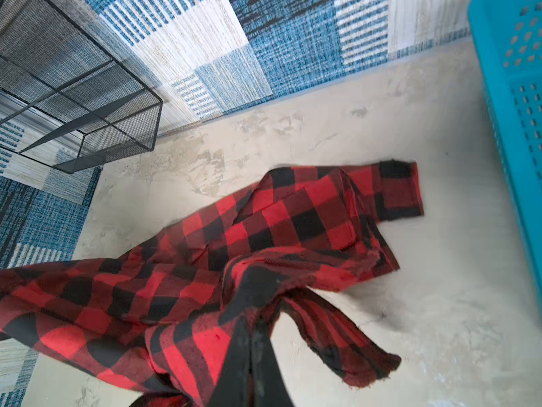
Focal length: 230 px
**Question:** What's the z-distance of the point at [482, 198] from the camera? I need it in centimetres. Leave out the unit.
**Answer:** 28.2

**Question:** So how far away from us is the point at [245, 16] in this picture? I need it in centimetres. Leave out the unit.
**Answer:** 35.8

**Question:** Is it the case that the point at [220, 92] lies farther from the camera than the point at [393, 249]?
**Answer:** Yes

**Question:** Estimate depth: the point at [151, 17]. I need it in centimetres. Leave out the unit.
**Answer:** 36.0

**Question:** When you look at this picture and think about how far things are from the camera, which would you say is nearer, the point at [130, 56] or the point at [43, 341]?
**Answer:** point at [43, 341]

